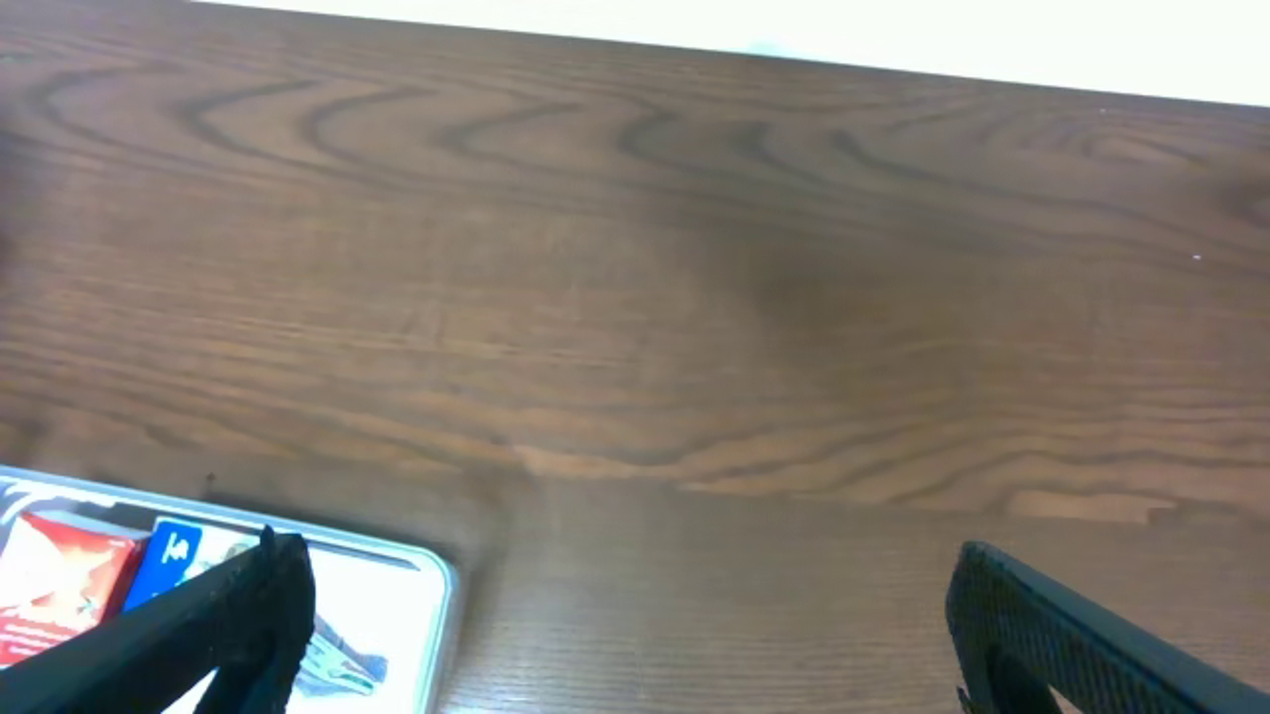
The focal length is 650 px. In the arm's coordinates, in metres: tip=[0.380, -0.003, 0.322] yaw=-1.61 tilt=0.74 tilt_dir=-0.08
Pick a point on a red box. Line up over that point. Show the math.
Red box: at (72, 556)
Where the gripper would land: (609, 570)
Gap right in the image ≈ -0.296 m
Gap up in the image ≈ 0.003 m
Image right, in the arm's axes = (cos(yaw), sin(yaw)) = (cos(-1.61), sin(-1.61)) = (-0.039, -0.999)
Image up, in the arm's axes = (-sin(yaw), cos(yaw)) = (0.999, -0.039)
Move = gap right · image right + gap up · image up = -0.296 · (-0.039, -0.999) + 0.003 · (0.999, -0.039) = (0.015, 0.296) m
Target = tip + move = (0.380, -0.003) + (0.015, 0.296) = (0.395, 0.293) m
Distance to move = √(0.015² + 0.296²) = 0.296 m
Lined up to begin with (within 0.02 m)? 0.296 ≥ 0.02, so no
